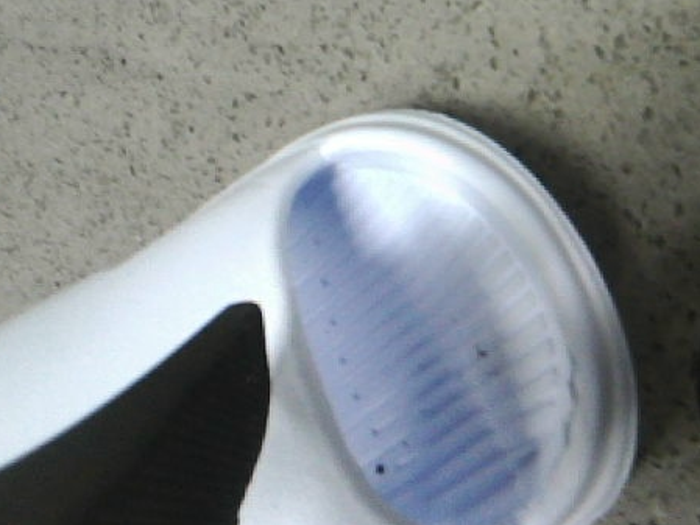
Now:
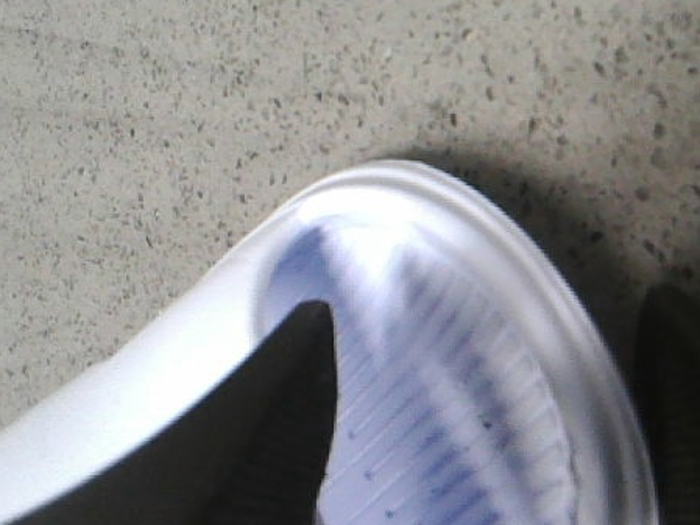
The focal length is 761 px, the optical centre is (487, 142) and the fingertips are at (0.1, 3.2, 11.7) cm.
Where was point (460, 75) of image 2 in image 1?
[467, 43]
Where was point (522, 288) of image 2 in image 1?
[535, 232]
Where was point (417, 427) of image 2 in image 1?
[411, 354]
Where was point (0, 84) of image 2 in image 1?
out of view
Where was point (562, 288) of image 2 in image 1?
[574, 238]
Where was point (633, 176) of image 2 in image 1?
[620, 152]
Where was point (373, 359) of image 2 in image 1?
[374, 289]
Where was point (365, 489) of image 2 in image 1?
[352, 409]
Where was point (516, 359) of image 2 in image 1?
[520, 294]
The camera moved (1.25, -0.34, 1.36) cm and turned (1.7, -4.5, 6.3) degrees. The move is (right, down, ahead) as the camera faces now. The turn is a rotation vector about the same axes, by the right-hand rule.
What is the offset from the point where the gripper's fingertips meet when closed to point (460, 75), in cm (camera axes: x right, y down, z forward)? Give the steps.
In image 1: (467, 43)
Lens distortion: small
With the camera's turn undone = (467, 43) rotated by (-1.7, 4.5, -6.3) degrees = (517, 65)
Disparity in x = 517 - 460 = 57 px
Pixels from centre = 517 - 487 = 30 px
Depth = (focal length · move right - pixels from centre · move ahead) / disparity = (761 · 1.25 - 30 · 1.36) / 57 = (951.25 - 40.8) / 57 = 910.45 / 57 = 16.0 cm
Right of the camera = (x - centre x) · depth / focal length = (460 - 487) · 16.0 / 761 = -0.6 cm
Down from the camera = (y - centre y) · depth / focal length = (75 - 142) · 16.0 / 761 = -1.4 cm
Offset = (right, down, depth) - fingertips = (-0.6, -1.4, 16.0) - (0.1, 3.2, 11.7) = (-0.7, -4.6, 4.3) cm
Between the fingers? no
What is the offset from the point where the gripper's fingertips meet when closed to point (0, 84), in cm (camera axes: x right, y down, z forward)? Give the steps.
In image 1: out of view, so can't triangulate
Depth by eye ≈ 29.6 cm
Right of the camera ≈ -18.7 cm
Down from the camera ≈ -2.2 cm
Offset = (right, down, depth) - fingertips = (-18.7, -2.2, 29.6) - (0.1, 3.2, 11.7) = (-18.8, -5.4, 17.9) cm
Between the fingers? no
